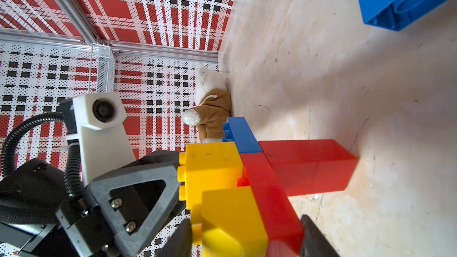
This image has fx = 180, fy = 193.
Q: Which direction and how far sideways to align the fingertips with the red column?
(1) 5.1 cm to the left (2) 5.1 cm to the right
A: 2
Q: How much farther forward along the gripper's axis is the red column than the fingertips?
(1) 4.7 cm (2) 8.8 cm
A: 1
